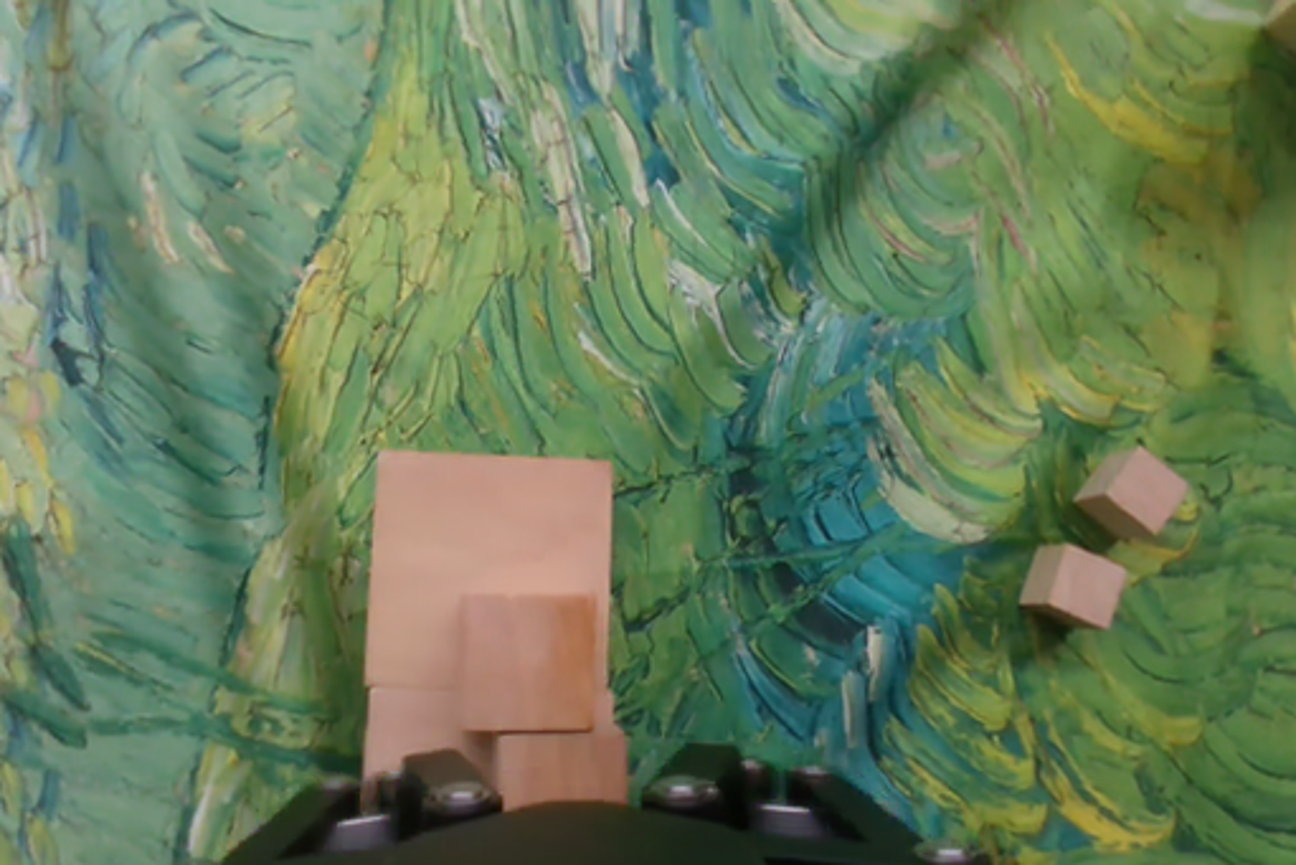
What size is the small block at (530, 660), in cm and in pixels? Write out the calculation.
Actual size ≈ 3.0 cm
Opposite edges: (530, 597), (530, 731)
Apparent size = 731 - 597 = 134 px
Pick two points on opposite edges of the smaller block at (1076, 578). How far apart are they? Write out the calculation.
Actual size ≈ 2.3 cm
Opposite edges: (1060, 620), (1087, 552)
Apparent size = √((1087 - 1060)² + (620 - 552)²) = 73 px
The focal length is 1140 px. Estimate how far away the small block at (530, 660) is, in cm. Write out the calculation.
Distance from the camera = focal length · actual size / apparent size = 1140 · 3.0 / 134 = 25.5 cm
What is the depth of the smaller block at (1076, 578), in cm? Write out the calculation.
Distance from the camera = focal length · actual size / apparent size = 1140 · 2.3 / 73 = 35.9 cm
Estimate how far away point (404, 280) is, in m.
0.359
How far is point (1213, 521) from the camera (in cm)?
37.4
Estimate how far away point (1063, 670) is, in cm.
36.1
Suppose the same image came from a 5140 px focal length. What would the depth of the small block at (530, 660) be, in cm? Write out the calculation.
Distance from the camera = focal length · actual size / apparent size = 5140 · 3.0 / 134 = 115.1 cm
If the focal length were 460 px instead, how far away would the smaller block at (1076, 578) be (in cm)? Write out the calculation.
Distance from the camera = focal length · actual size / apparent size = 460 · 2.3 / 73 = 14.5 cm
